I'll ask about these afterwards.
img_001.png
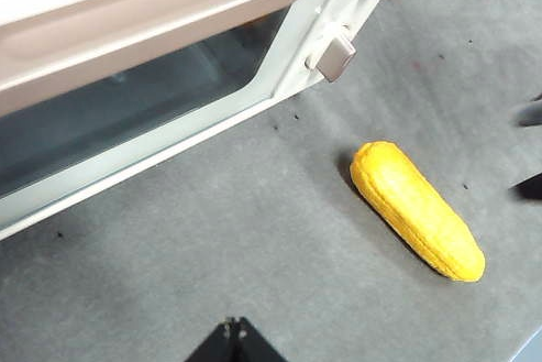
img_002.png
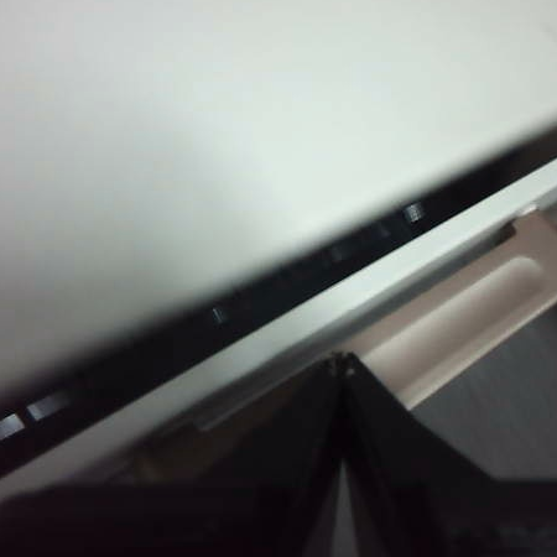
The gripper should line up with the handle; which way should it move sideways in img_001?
left
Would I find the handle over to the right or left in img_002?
right
